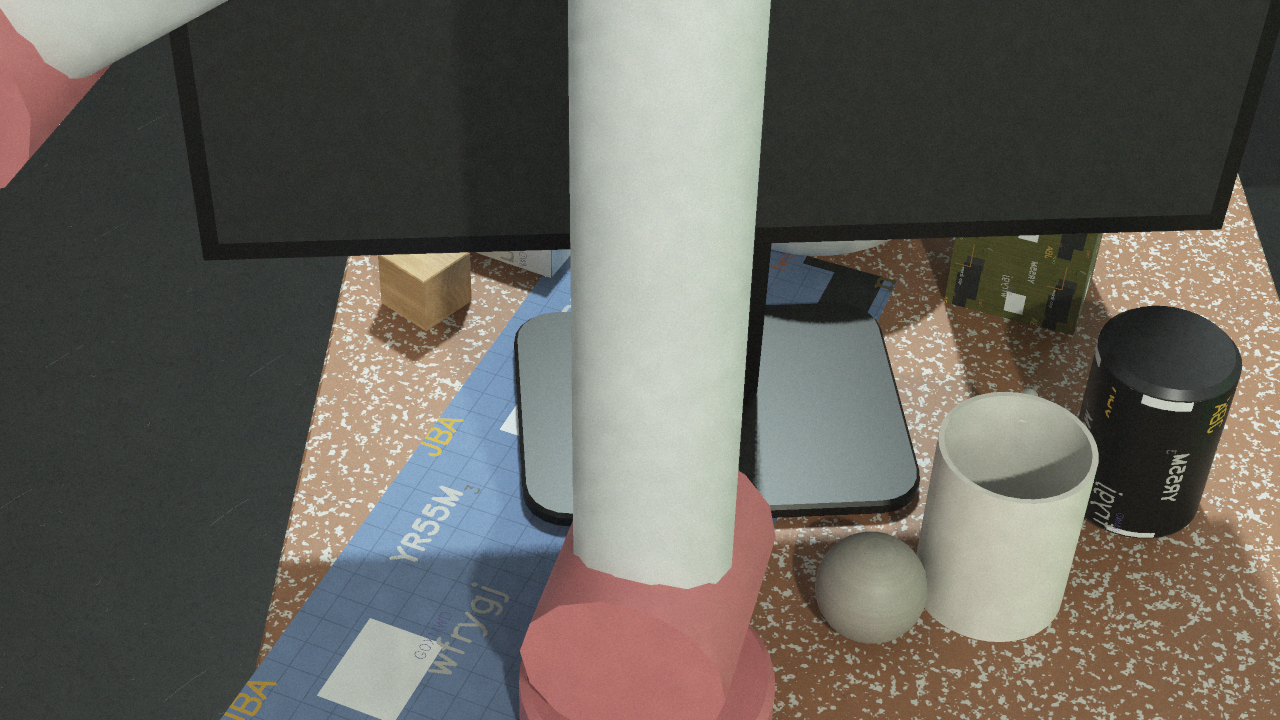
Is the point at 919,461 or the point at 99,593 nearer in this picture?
the point at 919,461

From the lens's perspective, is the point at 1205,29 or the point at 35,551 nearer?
the point at 1205,29

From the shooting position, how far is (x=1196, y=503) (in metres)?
1.061

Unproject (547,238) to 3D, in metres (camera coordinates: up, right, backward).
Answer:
(0.064, -0.048, -1.026)

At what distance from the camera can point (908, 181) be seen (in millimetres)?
1021

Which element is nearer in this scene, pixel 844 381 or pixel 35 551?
pixel 844 381

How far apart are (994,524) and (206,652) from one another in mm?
1350

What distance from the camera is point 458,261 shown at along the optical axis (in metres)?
1.165

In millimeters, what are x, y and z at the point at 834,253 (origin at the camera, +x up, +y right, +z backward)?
(65, 119, -1201)

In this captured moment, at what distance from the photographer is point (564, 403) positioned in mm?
1117

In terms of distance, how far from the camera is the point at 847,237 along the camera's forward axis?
3.423 feet

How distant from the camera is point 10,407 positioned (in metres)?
2.391

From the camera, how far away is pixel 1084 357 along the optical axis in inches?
46.26

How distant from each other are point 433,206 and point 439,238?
0.071 ft

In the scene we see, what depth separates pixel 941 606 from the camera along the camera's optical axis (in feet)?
3.312

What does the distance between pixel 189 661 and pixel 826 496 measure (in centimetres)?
122.0

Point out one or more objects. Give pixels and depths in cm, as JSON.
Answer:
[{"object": "block", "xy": [425, 285], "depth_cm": 115.1}, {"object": "ball", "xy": [871, 587], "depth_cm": 96.8}]

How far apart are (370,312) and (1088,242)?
0.428 meters
